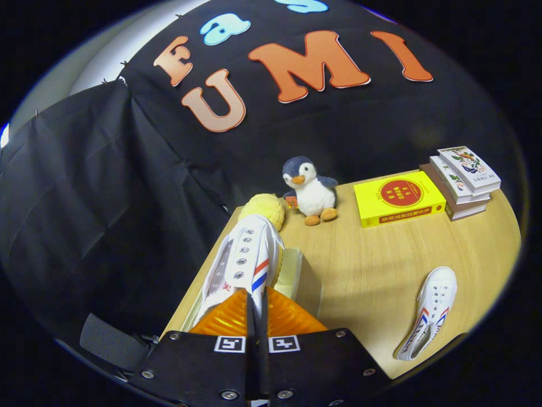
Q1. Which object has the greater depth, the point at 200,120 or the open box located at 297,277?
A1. the point at 200,120

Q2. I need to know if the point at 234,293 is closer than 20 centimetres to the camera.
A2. yes

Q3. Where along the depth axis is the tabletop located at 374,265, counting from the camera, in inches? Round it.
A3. 14 inches

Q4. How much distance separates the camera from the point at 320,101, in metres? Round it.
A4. 0.60 metres

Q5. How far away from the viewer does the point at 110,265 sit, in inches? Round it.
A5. 24 inches

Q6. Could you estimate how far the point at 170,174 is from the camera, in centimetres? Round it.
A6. 94 centimetres

